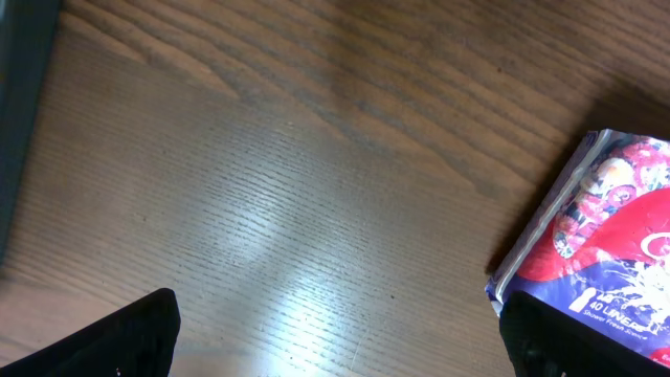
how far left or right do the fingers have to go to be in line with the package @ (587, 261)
Right: 13.2cm
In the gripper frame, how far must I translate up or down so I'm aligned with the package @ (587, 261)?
Down: 4.0cm
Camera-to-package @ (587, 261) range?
17.7cm
